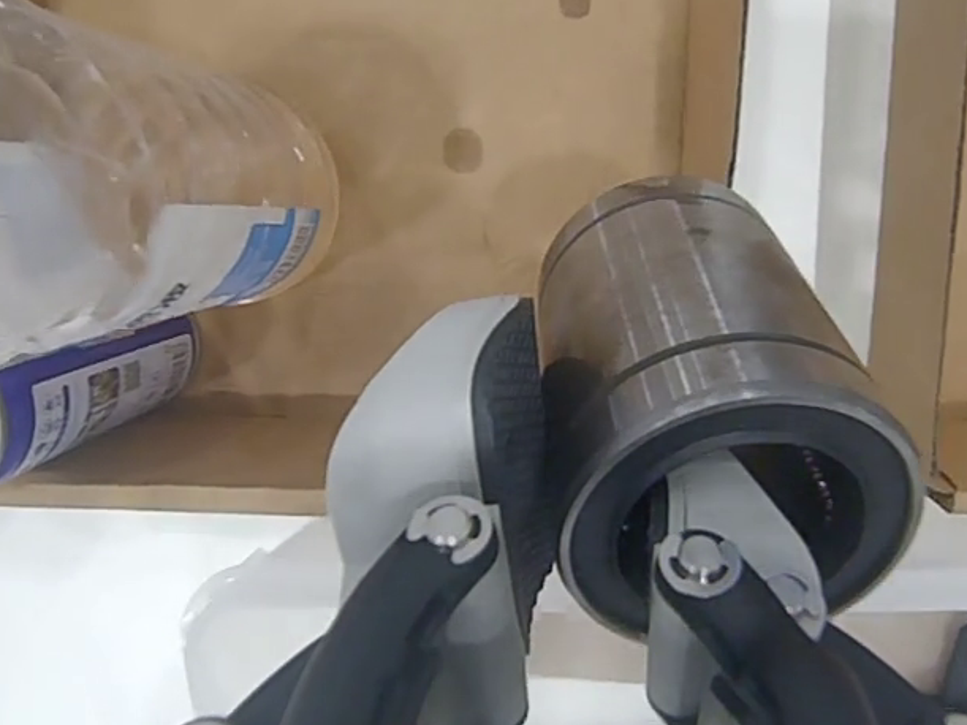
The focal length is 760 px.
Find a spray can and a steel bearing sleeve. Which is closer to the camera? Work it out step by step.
Spray can: pixel (8, 412), depth: about 16.6 cm
Steel bearing sleeve: pixel (711, 382), depth: about 11.2 cm
Compare the depths: 11.2 < 16.6
Closer: steel bearing sleeve
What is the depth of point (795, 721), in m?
0.074
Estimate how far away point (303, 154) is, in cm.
21.3
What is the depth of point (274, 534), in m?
0.271
